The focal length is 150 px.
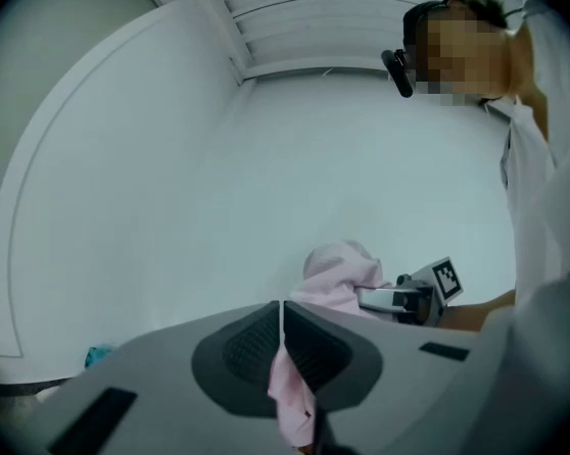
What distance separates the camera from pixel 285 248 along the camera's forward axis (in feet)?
2.497

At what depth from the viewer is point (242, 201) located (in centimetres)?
89.0

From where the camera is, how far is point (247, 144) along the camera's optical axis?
3.285 feet

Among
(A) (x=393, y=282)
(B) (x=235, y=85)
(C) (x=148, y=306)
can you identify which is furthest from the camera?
(B) (x=235, y=85)

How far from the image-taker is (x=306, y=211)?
2.558ft

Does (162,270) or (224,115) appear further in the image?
(224,115)

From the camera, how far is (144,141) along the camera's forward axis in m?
0.575

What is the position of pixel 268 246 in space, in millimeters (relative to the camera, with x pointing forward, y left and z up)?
(784, 86, -98)

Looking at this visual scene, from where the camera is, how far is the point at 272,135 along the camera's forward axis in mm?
970

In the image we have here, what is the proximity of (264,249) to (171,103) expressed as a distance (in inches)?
41.30

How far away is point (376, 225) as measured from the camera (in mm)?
675

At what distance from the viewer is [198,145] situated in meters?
0.918

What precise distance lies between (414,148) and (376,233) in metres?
0.587

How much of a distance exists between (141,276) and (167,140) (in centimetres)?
82.2

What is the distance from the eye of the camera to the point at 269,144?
0.953 metres

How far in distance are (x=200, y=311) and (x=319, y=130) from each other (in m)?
1.354

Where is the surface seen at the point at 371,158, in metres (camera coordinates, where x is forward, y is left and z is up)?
(0.754, -0.482, 0.381)

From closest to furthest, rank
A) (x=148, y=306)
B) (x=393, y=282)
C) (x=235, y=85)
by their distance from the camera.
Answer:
(x=393, y=282) → (x=148, y=306) → (x=235, y=85)

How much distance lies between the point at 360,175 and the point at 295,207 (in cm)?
38.4

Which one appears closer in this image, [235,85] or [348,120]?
[348,120]

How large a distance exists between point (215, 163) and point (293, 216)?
2.430ft

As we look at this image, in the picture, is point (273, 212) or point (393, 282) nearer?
point (393, 282)

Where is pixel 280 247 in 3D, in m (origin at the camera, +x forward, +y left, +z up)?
(0.768, 0.023, -0.100)
